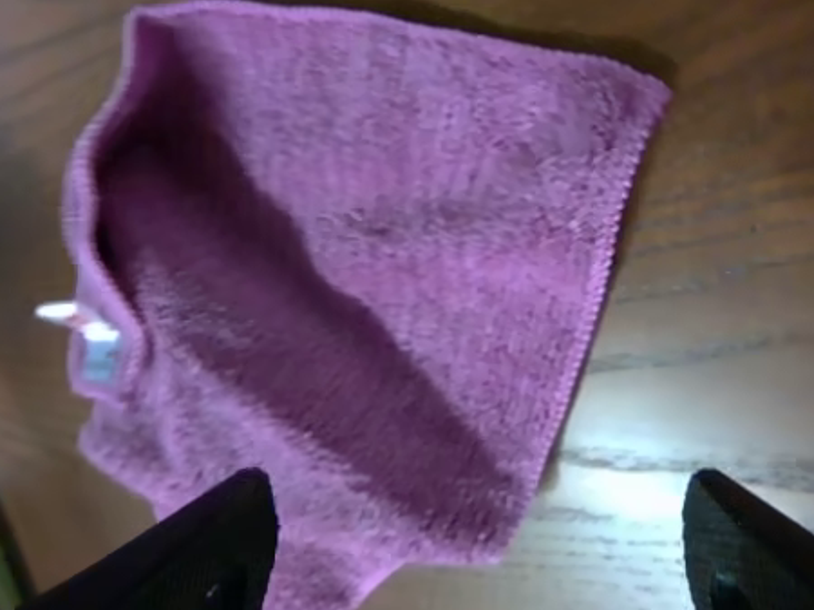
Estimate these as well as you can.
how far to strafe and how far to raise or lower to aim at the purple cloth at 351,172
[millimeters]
37 left, 32 up
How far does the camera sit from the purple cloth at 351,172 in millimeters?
175
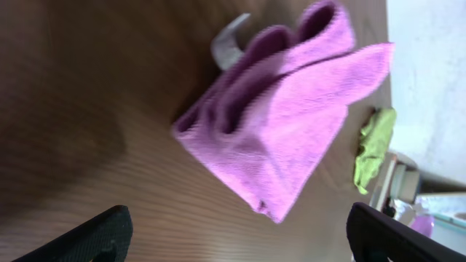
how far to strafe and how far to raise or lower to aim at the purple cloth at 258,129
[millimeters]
16 right, 2 up
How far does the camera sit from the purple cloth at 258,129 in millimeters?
161
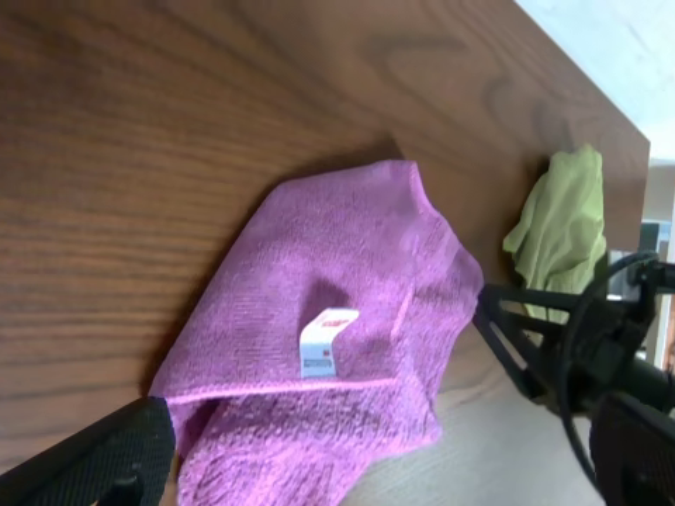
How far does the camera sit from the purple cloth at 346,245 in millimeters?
217
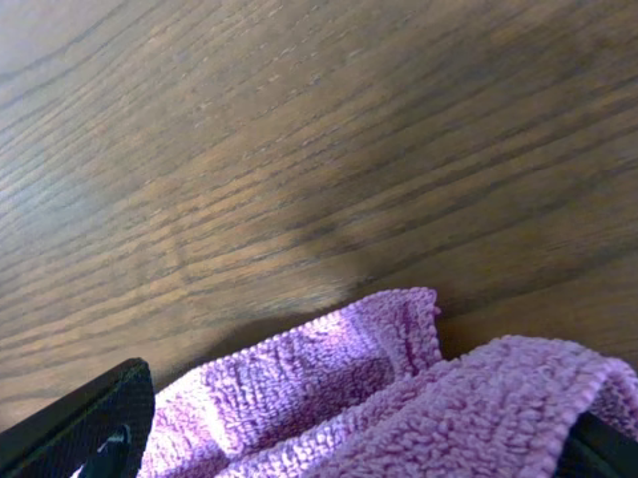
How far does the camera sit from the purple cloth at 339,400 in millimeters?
129
